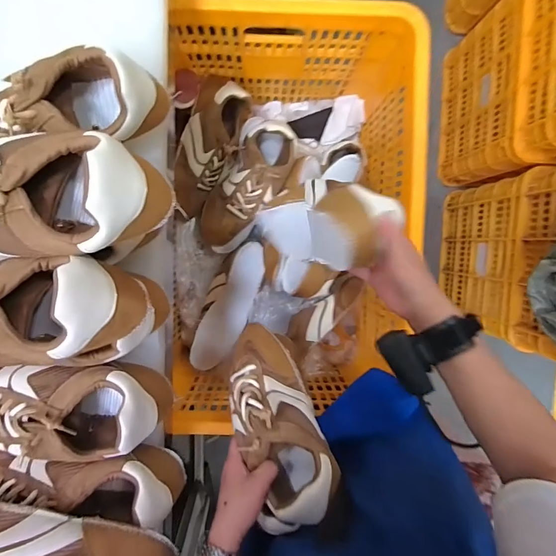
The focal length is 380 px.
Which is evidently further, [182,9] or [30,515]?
[182,9]

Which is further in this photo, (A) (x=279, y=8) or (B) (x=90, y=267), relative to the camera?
(A) (x=279, y=8)

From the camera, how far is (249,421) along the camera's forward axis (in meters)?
0.456

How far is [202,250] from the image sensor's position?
76.3cm

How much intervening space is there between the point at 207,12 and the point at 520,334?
883 millimetres

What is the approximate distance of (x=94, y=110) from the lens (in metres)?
0.412

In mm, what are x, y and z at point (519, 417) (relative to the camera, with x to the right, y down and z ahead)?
(217, 125, 341)

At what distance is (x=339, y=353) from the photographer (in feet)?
2.593

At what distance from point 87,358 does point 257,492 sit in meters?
0.237

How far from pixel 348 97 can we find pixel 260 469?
0.699 metres

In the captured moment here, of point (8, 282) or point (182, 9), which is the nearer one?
point (8, 282)

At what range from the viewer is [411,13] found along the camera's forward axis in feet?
1.665

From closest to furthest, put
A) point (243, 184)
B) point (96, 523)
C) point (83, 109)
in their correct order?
point (96, 523), point (83, 109), point (243, 184)

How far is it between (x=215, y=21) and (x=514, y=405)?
0.596 metres

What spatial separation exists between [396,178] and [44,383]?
0.546 meters

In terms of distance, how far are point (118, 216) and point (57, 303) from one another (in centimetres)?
7.7

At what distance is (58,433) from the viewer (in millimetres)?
374

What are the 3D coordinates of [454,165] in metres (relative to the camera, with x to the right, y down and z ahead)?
(0.520, -0.331, 1.122)

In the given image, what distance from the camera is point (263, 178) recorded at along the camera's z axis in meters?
0.673

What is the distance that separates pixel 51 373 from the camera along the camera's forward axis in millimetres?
394

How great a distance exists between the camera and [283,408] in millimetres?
471

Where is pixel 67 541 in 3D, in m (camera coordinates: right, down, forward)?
(-0.190, 0.237, 0.342)

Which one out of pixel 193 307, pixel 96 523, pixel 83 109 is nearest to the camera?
pixel 96 523
